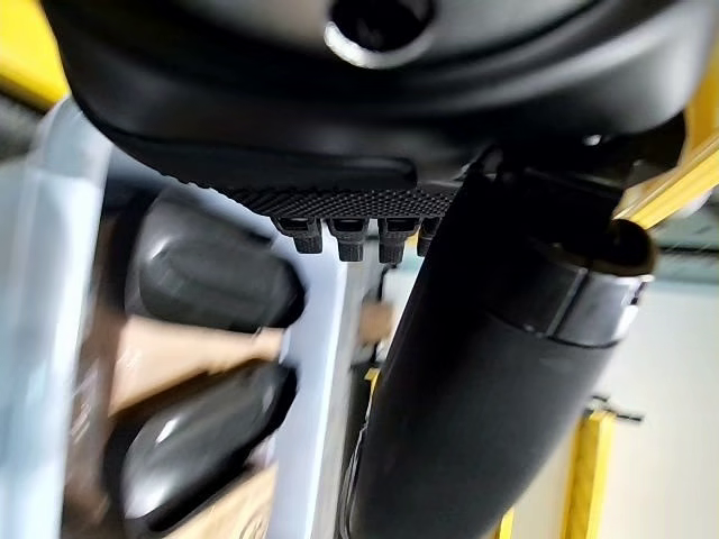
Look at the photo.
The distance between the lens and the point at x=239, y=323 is 17.2 inches.
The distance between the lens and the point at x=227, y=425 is 16.5 inches.
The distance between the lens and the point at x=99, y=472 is 12.2 inches.
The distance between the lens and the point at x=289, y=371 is 21.3 inches.
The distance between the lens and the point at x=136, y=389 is 12.9 inches.
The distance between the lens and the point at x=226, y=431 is 16.4 inches.
